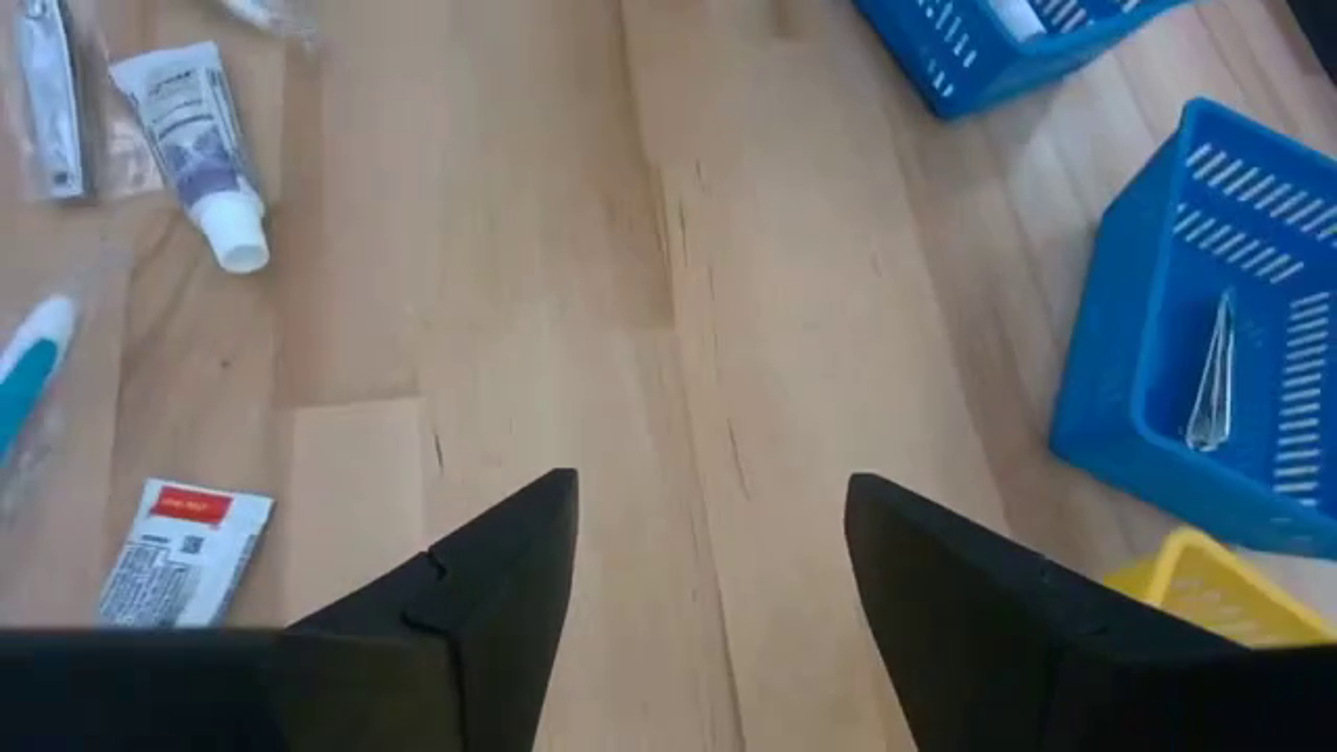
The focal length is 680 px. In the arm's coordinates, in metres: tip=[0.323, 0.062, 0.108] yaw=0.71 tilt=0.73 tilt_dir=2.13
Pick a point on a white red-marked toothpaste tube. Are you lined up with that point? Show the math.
White red-marked toothpaste tube: at (189, 550)
Going straight down, the gripper lands at: (644, 567)
Offset right in the picture ≈ -0.136 m
Offset up in the picture ≈ 0.001 m
Picture right, in the arm's axes = (cos(yaw), sin(yaw)) = (cos(0.71), sin(0.71)) = (0.758, 0.652)
Picture up, in the arm's axes = (-sin(yaw), cos(yaw)) = (-0.652, 0.758)
Move = offset right × picture right + offset up × picture up = -0.136 × (0.758, 0.652) + 0.001 × (-0.652, 0.758) = (-0.104, -0.088) m
Target = tip + move = (0.323, 0.062) + (-0.104, -0.088) = (0.219, -0.026) m
Length of the move = √((-0.104)² + (-0.088)²) = 0.136 m
Lined up (within 0.02 m)? 0.136 ≥ 0.02, so no
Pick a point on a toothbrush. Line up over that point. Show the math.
Toothbrush: at (34, 354)
Going straight down, the gripper lands at: (644, 567)
Offset right in the picture ≈ -0.192 m
Offset up in the picture ≈ 0.058 m
Picture right, in the arm's axes = (cos(yaw), sin(yaw)) = (cos(0.71), sin(0.71)) = (0.758, 0.652)
Picture up, in the arm's axes = (-sin(yaw), cos(yaw)) = (-0.652, 0.758)
Move = offset right × picture right + offset up × picture up = -0.192 × (0.758, 0.652) + 0.058 × (-0.652, 0.758) = (-0.183, -0.081) m
Target = tip + move = (0.323, 0.062) + (-0.183, -0.081) = (0.140, -0.019) m
Length of the move = √((-0.183)² + (-0.081)²) = 0.200 m
Already lined up (within 0.02 m)? 0.200 ≥ 0.02, so no
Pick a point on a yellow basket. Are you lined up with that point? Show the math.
Yellow basket: at (1200, 583)
Going straight down, the gripper lands at: (644, 567)
Offset right in the picture ≈ 0.163 m
Offset up in the picture ≈ -0.007 m
Picture right, in the arm's axes = (cos(yaw), sin(yaw)) = (cos(0.71), sin(0.71)) = (0.758, 0.652)
Picture up, in the arm's axes = (-sin(yaw), cos(yaw)) = (-0.652, 0.758)
Move = offset right × picture right + offset up × picture up = 0.163 × (0.758, 0.652) + (-0.007) × (-0.652, 0.758) = (0.128, 0.101) m
Target = tip + move = (0.323, 0.062) + (0.128, 0.101) = (0.451, 0.163) m
Length of the move = √(0.128² + 0.101²) = 0.163 m
Lined up (within 0.02 m)? 0.163 ≥ 0.02, so no
